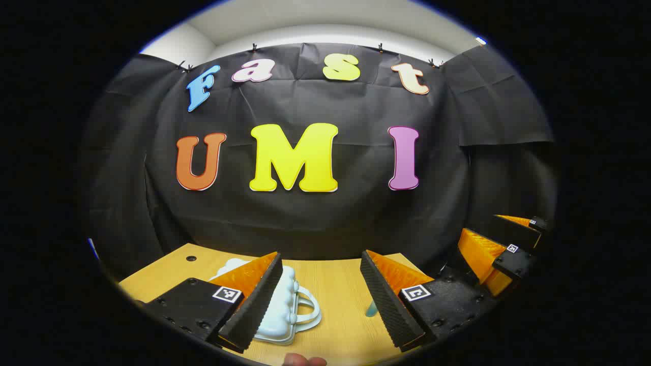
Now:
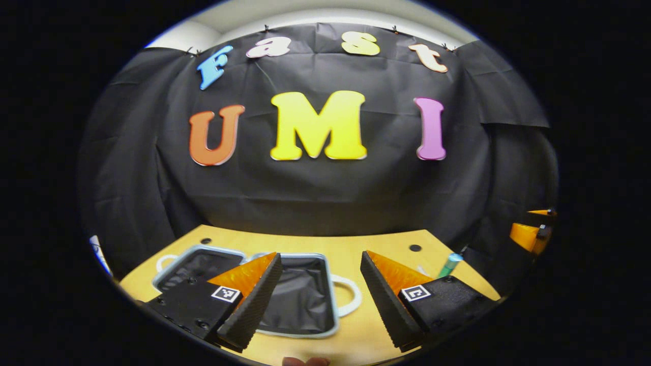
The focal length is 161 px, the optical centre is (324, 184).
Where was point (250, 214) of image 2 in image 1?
[231, 239]
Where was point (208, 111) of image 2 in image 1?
[193, 136]
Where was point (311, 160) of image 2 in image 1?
[286, 192]
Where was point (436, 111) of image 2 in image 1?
[410, 140]
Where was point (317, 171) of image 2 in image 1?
[292, 201]
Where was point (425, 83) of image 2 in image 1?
[403, 108]
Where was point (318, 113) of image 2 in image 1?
[293, 146]
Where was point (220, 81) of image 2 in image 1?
[205, 105]
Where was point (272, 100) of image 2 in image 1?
[252, 132]
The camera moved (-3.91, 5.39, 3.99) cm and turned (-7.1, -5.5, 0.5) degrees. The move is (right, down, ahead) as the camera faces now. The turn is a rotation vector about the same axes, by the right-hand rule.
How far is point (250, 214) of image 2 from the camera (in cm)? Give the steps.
Same point in image 1: (231, 239)
Lens distortion: too large to triangulate
Depth: about 60.4 cm
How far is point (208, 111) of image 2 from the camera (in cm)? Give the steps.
Same point in image 1: (193, 136)
Lens distortion: too large to triangulate
Depth: about 53.0 cm
